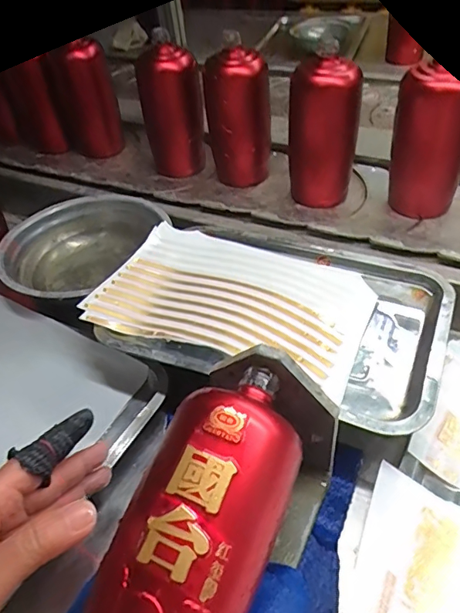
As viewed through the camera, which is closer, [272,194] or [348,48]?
[272,194]

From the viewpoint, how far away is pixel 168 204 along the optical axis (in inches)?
24.93

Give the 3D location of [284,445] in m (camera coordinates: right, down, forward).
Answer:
(0.033, 0.083, 0.281)

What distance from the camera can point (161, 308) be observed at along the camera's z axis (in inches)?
18.20

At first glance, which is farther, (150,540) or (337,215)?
(337,215)

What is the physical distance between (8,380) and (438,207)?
536 millimetres

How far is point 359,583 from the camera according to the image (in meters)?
0.30

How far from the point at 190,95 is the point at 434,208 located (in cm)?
35.4

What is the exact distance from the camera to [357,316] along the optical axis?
1.436 ft

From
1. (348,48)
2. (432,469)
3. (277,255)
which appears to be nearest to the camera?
(432,469)

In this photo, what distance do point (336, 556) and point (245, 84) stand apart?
51.9 centimetres

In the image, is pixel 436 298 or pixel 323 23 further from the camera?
pixel 323 23

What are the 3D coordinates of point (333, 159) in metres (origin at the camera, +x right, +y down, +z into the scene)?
(0.128, -0.182, 0.583)

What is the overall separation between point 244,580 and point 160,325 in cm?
25.5

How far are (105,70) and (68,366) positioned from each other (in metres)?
0.49

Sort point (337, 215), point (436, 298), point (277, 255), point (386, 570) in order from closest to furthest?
point (386, 570) < point (436, 298) < point (277, 255) < point (337, 215)

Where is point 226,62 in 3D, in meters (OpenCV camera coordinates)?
(-0.004, -0.300, 0.579)

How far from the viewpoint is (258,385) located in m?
0.30

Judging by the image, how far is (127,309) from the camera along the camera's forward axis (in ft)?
1.50

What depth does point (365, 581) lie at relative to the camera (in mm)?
302

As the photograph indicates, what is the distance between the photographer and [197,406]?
0.28 meters

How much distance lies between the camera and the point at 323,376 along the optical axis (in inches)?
15.45

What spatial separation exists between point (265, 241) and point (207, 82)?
23.9cm
